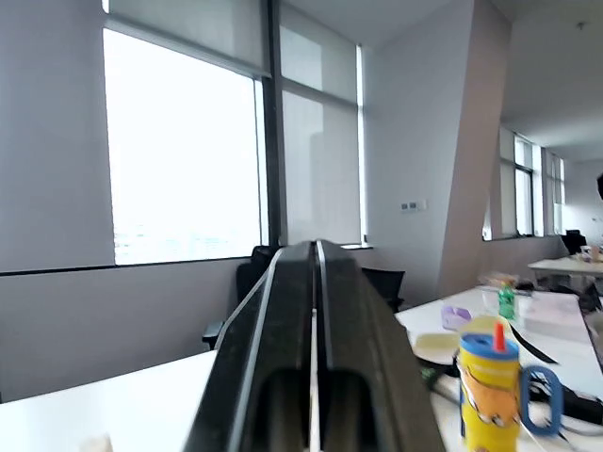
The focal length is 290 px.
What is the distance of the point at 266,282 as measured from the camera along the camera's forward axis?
7.2 cm

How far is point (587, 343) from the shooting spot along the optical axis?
2.965 ft

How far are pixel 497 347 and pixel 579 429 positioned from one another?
313 mm

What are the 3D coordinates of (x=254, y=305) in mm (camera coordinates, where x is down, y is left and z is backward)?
(16, 12, -67)

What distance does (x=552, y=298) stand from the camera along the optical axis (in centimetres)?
108.6

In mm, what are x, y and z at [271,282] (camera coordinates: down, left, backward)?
(11, 9, -71)

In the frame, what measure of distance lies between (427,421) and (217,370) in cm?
4.1

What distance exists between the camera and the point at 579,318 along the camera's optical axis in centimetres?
95.8

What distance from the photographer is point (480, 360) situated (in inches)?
17.40

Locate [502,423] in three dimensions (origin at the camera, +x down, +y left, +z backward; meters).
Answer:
(0.278, -0.295, -0.430)

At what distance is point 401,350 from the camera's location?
0.063m

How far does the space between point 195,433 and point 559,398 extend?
56.8cm

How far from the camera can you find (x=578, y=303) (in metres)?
1.020

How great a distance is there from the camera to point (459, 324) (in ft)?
3.407

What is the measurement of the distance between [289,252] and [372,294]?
0.026 meters

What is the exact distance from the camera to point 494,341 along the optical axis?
447 mm
